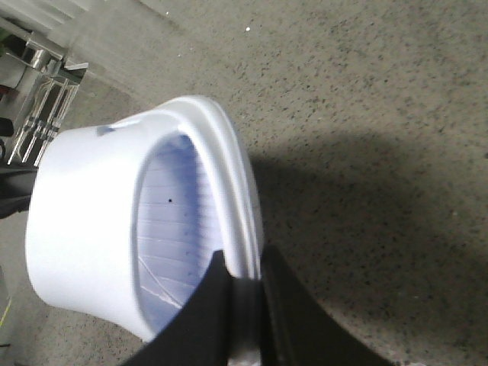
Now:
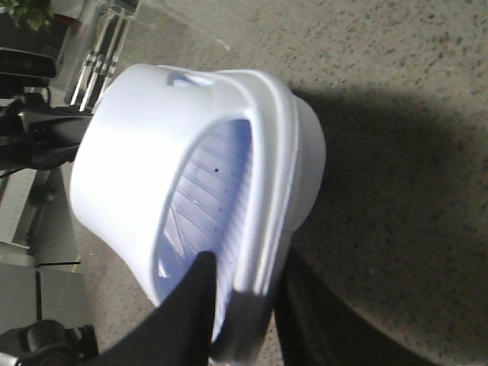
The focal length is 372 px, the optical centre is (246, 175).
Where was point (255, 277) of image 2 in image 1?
moved
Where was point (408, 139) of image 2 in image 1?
[298, 164]
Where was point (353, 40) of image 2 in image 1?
[262, 102]
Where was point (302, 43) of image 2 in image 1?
[227, 105]
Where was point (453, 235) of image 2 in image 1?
[325, 221]
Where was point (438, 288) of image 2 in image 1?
[319, 256]
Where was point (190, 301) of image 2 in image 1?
on the gripper
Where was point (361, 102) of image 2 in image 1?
[268, 143]
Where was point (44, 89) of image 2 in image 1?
[0, 145]
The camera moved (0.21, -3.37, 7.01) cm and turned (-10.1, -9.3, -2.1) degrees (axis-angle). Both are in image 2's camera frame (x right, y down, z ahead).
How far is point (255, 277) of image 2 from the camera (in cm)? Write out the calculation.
Same point in image 1: it moved, so can't triangulate
Estimated depth ≈ 9.7 cm
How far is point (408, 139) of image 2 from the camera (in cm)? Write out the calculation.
Same point in image 1: (298, 164)
Lens distortion: small
Without the rotation = (298, 164) rotated by (10.1, 9.3, 2.1) degrees = (365, 99)
Disparity in x = 365 - 408 = -43 px
Pixels from centre = 365 - 246 = 119 px
Depth = (focal length · move right - pixels from centre · move ahead) / disparity = (372 · 0.21 - 119 · 7.01) / (-43) = (78.12 - 834.19) / (-43) = -756.07 / (-43) = 17.6 cm
